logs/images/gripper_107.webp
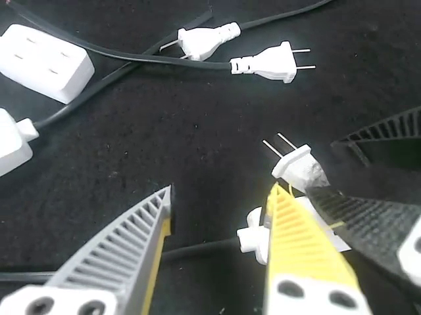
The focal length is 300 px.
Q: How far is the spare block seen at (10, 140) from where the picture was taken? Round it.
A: 15 cm or so.
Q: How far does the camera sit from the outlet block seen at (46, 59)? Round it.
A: Its depth is about 16 cm.
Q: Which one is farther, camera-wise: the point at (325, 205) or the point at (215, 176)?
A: The point at (215, 176) is farther.
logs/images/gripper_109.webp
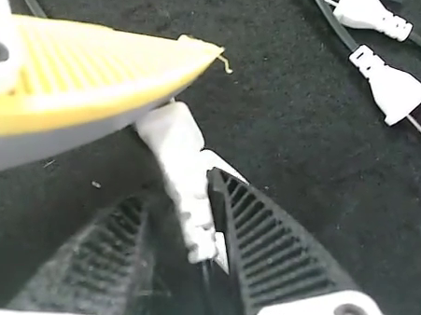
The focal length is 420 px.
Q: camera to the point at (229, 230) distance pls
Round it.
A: Somewhere near 10 cm.
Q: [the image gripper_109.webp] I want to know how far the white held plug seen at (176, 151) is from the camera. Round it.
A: Somewhere near 11 cm.
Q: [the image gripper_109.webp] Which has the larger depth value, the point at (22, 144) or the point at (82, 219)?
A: The point at (82, 219) sits farther back.
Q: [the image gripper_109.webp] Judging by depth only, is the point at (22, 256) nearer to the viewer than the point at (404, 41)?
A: Yes.
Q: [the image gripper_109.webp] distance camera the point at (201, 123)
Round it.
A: 19 cm or so.
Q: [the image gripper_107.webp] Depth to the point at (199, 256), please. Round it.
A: 15 cm.
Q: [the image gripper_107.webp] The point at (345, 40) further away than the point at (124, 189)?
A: Yes.
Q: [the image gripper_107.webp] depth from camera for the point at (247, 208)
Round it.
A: I'd estimate 16 cm.
